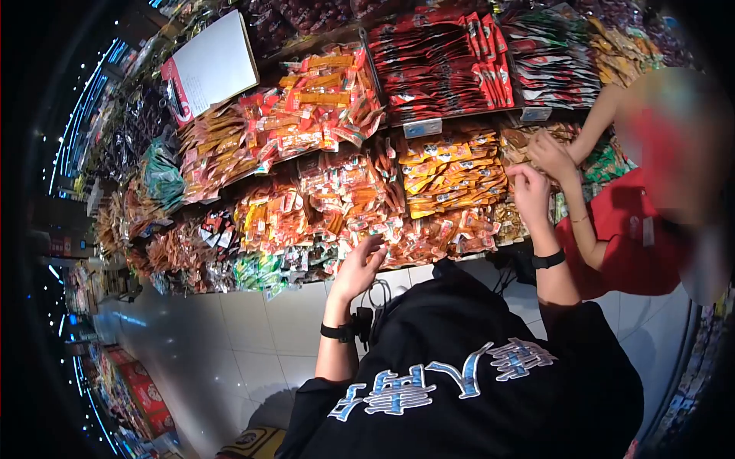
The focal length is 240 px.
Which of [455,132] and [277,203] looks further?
[277,203]

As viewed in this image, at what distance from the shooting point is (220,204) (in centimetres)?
70.7

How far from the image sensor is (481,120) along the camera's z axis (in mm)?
567

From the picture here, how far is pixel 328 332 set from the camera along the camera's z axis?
0.387m

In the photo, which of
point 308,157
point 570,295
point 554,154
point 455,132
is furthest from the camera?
point 308,157

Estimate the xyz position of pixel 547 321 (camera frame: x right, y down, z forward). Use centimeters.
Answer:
(31.0, 17.6, 33.7)

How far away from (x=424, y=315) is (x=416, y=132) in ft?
1.185

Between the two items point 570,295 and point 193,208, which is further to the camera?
point 193,208

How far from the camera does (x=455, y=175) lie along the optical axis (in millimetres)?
595

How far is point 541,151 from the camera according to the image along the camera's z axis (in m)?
0.403

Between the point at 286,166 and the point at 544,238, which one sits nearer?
the point at 544,238

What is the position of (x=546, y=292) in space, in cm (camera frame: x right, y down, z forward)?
(30.7, 12.1, 35.2)

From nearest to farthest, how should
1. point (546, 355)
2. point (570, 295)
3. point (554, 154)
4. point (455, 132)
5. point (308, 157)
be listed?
1. point (546, 355)
2. point (570, 295)
3. point (554, 154)
4. point (455, 132)
5. point (308, 157)

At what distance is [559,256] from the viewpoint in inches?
13.56

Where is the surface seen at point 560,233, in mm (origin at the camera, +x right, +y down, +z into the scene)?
(663, 19, 698)

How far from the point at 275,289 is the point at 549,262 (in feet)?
3.408

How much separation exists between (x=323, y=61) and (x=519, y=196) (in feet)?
1.599

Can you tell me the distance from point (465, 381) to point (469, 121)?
1.985 feet

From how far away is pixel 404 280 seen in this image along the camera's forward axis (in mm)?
1500

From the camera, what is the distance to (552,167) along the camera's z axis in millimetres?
399

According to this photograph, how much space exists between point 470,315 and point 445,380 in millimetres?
159

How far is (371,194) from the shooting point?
67.9 cm

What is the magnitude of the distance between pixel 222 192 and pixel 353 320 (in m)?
0.683
